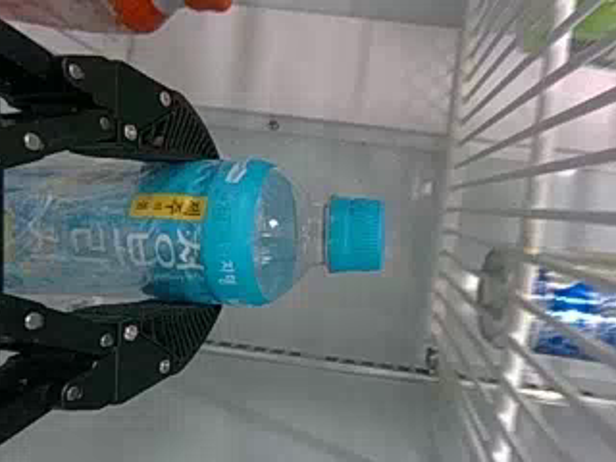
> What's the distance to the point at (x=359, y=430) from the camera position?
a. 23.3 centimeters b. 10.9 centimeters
a
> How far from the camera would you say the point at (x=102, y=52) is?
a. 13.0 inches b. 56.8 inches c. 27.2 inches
a
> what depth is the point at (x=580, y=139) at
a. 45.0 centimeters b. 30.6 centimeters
b
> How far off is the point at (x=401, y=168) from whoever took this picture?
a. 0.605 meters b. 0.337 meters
b
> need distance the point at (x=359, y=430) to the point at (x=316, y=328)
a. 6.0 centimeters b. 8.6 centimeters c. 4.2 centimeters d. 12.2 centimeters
d
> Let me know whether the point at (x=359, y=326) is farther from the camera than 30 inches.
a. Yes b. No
b
